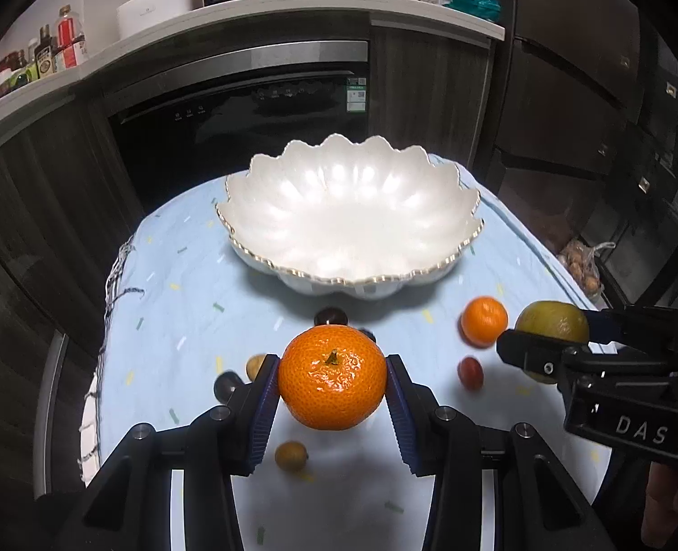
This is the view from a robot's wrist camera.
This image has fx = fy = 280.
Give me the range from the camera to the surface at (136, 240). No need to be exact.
32 cm

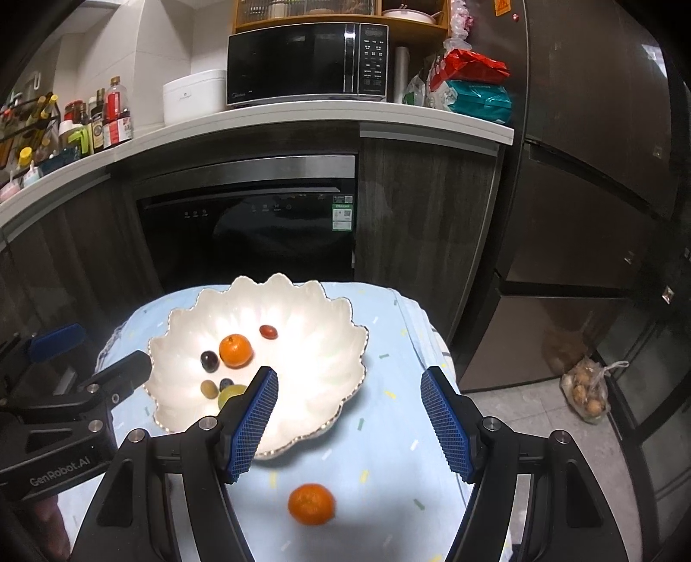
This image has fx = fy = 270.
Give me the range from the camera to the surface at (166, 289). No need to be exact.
68 cm

